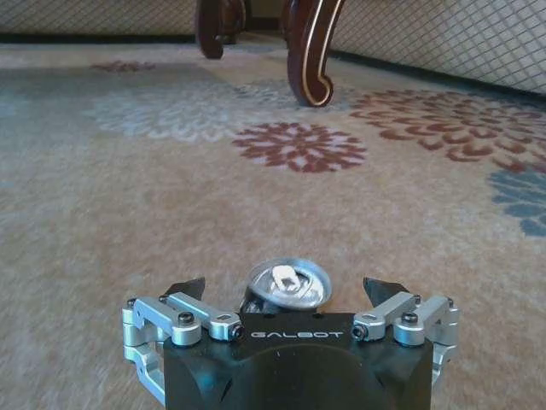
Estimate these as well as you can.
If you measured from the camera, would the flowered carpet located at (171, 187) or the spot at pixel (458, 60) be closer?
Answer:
the flowered carpet located at (171, 187)
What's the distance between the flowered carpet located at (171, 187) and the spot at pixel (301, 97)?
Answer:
around 17.4 inches
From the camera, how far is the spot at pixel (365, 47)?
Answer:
around 47.6 inches
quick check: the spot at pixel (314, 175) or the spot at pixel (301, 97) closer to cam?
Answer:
the spot at pixel (314, 175)
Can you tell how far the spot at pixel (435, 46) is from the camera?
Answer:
around 38.4 inches
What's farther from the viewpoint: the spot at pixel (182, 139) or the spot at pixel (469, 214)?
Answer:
the spot at pixel (182, 139)
